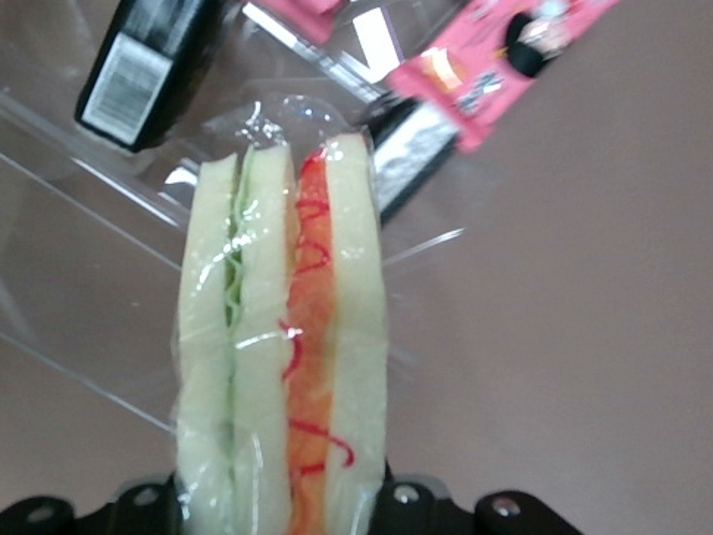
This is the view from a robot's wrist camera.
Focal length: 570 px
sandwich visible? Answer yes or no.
Yes.
